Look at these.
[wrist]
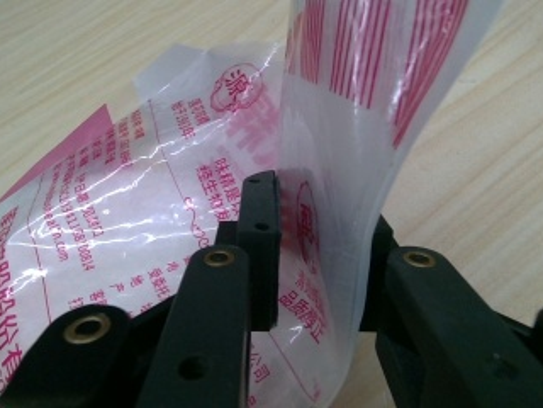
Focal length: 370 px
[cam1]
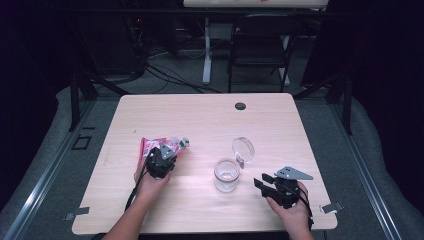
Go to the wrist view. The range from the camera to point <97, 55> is 21.9 cm.
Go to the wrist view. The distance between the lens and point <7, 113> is 21.2 cm.
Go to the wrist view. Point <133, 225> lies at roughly 12.3 cm from the camera.
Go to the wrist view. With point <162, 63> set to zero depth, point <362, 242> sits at -12.3 cm.
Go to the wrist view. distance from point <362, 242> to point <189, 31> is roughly 18.3 cm
